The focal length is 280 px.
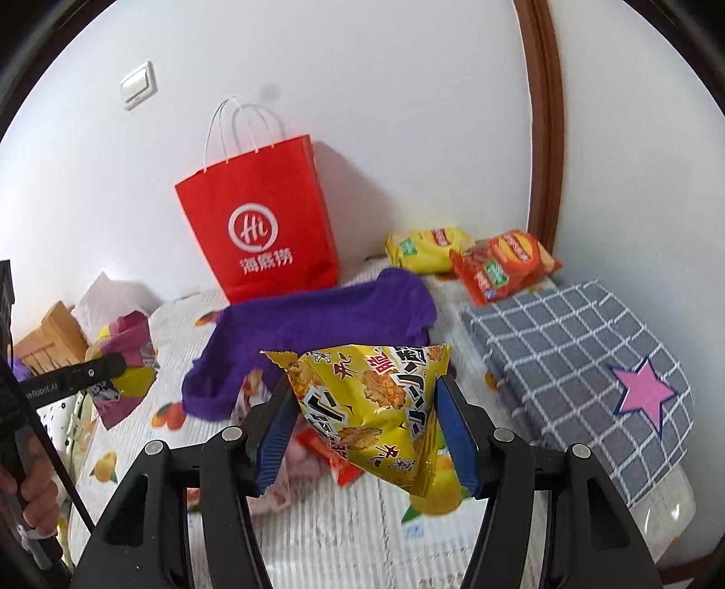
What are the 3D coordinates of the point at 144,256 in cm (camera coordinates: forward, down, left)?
(51.6, -12.7, 55.0)

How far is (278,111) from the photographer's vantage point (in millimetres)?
387

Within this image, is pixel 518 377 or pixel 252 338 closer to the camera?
pixel 518 377

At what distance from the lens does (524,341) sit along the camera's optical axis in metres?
0.302

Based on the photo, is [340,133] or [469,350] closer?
[469,350]

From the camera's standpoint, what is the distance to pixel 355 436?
91 millimetres

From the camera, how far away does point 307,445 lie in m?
0.260

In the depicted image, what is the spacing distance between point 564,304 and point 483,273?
0.137m

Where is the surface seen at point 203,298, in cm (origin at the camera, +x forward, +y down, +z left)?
(57.0, -2.1, 38.4)

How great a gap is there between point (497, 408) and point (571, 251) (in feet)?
1.464

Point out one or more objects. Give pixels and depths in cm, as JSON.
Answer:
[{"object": "red paper bag", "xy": [263, 222], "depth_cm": 40.3}, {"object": "grey checked cloth", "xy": [567, 354], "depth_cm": 27.7}, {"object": "red chip bag", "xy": [503, 263], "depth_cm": 40.7}, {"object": "yellow chip bag", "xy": [426, 249], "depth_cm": 48.3}, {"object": "purple towel", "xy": [317, 326], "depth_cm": 42.5}, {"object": "yellow snack bag", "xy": [376, 399], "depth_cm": 9.4}]

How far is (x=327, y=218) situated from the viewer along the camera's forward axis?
0.493 metres

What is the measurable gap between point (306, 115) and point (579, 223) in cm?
57.6

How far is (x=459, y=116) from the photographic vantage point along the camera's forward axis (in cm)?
42.1

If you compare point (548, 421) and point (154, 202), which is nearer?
point (548, 421)

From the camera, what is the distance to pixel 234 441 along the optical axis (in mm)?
66

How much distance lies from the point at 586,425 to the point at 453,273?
1.162ft

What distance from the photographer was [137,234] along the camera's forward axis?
47.8 cm
